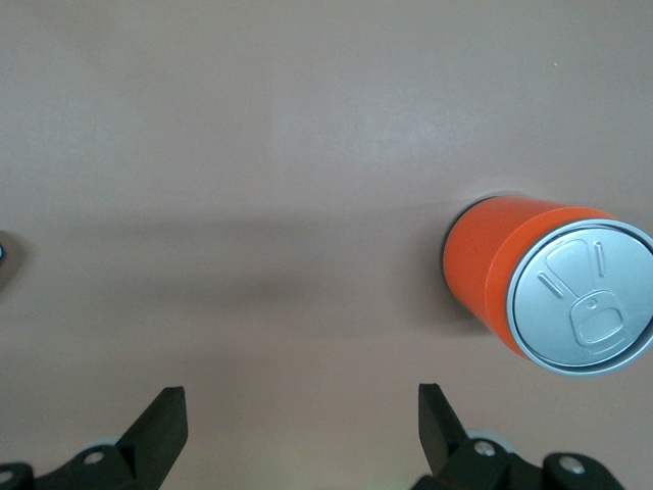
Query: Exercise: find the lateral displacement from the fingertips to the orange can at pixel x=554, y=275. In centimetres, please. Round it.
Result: 24 centimetres to the right
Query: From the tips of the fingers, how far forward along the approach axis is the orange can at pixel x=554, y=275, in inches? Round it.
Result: ~9 inches
